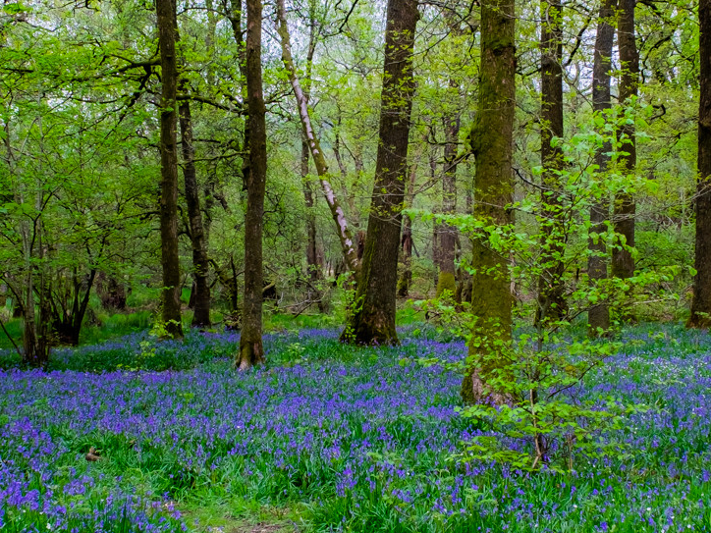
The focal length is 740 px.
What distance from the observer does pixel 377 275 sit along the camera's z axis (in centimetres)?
1439

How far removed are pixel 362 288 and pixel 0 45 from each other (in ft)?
24.6

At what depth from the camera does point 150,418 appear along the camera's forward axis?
793 centimetres

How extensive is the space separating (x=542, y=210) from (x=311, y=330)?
1390 cm

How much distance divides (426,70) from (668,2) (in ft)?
20.5

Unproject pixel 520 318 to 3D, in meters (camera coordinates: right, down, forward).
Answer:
(1.47, 0.47, 6.50)

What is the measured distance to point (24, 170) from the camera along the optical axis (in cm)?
1261

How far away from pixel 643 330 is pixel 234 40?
14.4 metres

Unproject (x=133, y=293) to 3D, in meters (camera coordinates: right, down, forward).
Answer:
(-7.90, 0.97, 26.41)

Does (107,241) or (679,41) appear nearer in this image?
(107,241)

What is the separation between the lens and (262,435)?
23.2ft

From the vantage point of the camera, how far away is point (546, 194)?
551cm

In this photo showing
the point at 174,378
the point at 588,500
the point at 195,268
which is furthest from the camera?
the point at 195,268

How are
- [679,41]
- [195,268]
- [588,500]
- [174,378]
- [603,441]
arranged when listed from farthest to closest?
[679,41] > [195,268] > [174,378] > [603,441] > [588,500]

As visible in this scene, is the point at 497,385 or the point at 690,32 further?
the point at 690,32

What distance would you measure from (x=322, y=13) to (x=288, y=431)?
17.7 m

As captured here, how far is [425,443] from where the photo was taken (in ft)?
22.3

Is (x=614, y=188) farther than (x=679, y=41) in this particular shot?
No

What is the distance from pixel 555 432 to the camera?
661 centimetres

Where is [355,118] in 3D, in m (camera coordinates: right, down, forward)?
(0.01, -4.98, 25.07)

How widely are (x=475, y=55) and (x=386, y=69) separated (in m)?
1.78

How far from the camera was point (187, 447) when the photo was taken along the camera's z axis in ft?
22.5

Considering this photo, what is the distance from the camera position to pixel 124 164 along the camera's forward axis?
58.1 feet
